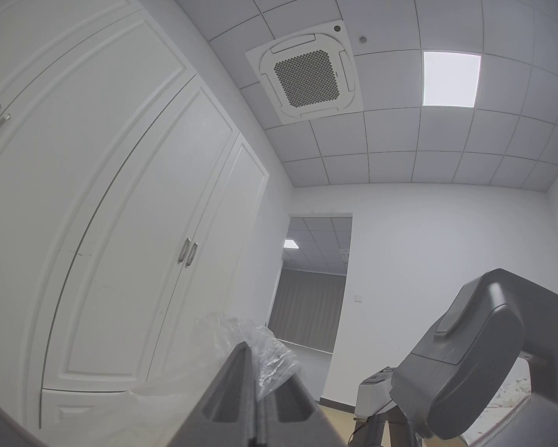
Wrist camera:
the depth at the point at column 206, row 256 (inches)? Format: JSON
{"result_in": 34.3}

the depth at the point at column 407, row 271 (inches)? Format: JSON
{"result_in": 82.5}

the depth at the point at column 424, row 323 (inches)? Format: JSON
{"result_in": 69.5}

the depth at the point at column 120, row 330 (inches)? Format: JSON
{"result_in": 19.0}

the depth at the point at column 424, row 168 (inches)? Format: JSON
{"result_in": 87.9}

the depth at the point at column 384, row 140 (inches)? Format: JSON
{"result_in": 82.8}

